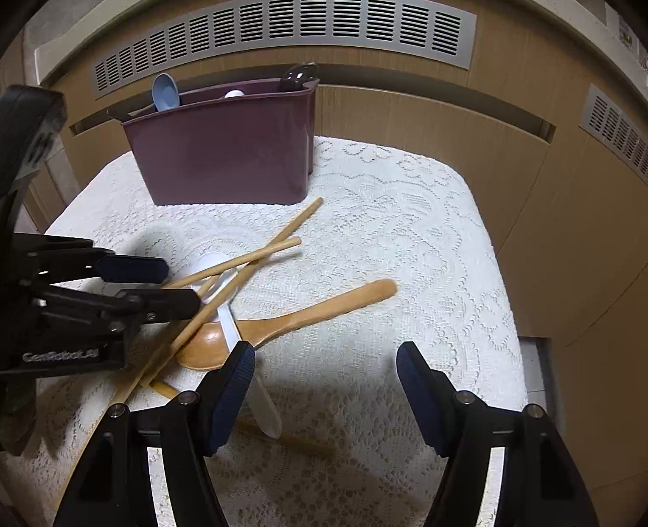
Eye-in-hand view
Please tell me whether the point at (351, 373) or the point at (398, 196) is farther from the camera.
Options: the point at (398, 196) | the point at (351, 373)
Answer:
the point at (398, 196)
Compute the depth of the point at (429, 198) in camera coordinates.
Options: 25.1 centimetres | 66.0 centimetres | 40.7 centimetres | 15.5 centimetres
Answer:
25.1 centimetres
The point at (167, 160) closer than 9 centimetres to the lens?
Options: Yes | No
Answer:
No
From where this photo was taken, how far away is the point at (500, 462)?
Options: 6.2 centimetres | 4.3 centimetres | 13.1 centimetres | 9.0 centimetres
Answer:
9.0 centimetres
